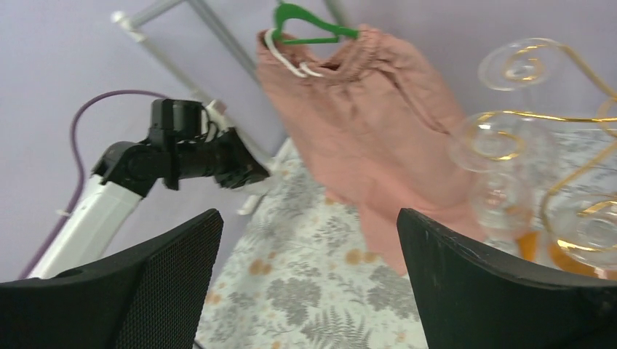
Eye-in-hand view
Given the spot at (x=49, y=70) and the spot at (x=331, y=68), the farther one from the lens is the spot at (x=49, y=70).
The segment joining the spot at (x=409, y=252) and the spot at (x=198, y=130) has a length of 416 mm.
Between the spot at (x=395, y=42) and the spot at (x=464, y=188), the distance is 269 mm.
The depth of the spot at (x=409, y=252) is 136 mm.
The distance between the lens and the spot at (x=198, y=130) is 477 mm.
